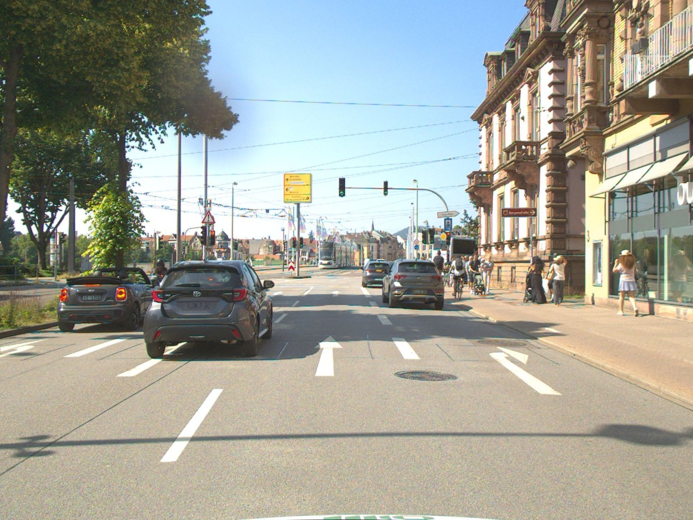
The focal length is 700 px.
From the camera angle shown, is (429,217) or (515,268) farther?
(429,217)

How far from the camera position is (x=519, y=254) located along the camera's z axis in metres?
33.9

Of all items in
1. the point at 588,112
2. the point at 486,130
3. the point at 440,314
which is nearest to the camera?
the point at 440,314

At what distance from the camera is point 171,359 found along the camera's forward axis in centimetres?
1065

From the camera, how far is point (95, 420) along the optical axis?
6.47 metres

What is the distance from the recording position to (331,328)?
600 inches

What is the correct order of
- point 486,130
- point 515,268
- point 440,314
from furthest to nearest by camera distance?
point 486,130
point 515,268
point 440,314

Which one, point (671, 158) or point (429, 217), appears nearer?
point (671, 158)

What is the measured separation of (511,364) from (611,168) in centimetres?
1326

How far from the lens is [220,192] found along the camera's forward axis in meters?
40.9

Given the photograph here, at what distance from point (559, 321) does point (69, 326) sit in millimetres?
11537

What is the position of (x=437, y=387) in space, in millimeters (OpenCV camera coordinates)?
(1079, 1440, 8303)

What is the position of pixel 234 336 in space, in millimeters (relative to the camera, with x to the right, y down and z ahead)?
(-1641, 1065, 10238)

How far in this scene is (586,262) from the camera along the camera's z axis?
24.4 meters

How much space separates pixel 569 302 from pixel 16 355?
18.4m

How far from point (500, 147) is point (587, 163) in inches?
567

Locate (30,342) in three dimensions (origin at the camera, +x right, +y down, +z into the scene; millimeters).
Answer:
(-6043, 1503, 13332)

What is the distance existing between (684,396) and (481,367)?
2696 mm

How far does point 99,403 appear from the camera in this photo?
7.24 m

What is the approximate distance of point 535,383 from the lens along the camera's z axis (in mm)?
8845

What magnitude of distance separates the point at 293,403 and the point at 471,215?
4274 centimetres

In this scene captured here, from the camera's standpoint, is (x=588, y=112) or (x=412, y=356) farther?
(x=588, y=112)

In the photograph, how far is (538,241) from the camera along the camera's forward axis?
3067 cm
